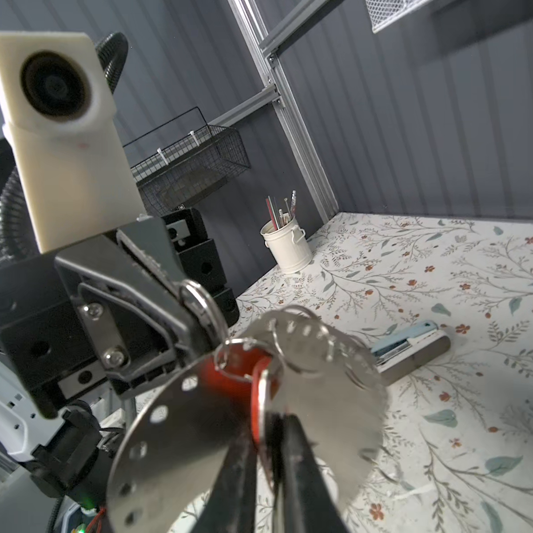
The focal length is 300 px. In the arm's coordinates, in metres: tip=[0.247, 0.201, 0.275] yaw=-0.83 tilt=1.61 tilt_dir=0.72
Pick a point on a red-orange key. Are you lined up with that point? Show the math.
Red-orange key: at (257, 404)
Going straight down, the gripper lands at: (267, 430)
Gap right in the image ≈ 0.004 m
Gap up in the image ≈ -0.004 m
Image right, in the arm's axes = (cos(yaw), sin(yaw)) = (cos(-0.83), sin(-0.83)) = (0.675, -0.738)
Image up, in the arm's axes = (-sin(yaw), cos(yaw)) = (0.738, 0.675)
Move = gap right × image right + gap up × image up = 0.004 × (0.675, -0.738) + (-0.004) × (0.738, 0.675) = (0.000, -0.006) m
Goal = tip + move = (0.247, 0.201) + (0.000, -0.006) = (0.247, 0.195) m
Distance to move = √(0.000² + (-0.006)²) = 0.006 m
Lined up (within 0.02 m)? 0.006 < 0.02, so yes
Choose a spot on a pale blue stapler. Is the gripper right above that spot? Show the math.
Pale blue stapler: at (409, 350)
Going straight down, the gripper lands at: (267, 430)
Gap right in the image ≈ 0.087 m
Gap up in the image ≈ 0.235 m
Image right, in the arm's axes = (cos(yaw), sin(yaw)) = (cos(-0.83), sin(-0.83)) = (0.675, -0.738)
Image up, in the arm's axes = (-sin(yaw), cos(yaw)) = (0.738, 0.675)
Move = gap right × image right + gap up × image up = 0.087 × (0.675, -0.738) + 0.235 × (0.738, 0.675) = (0.232, 0.094) m
Goal = tip + move = (0.247, 0.201) + (0.232, 0.094) = (0.479, 0.295) m
Distance to move = √(0.232² + 0.094²) = 0.250 m
Lined up (within 0.02 m)? 0.250 ≥ 0.02, so no
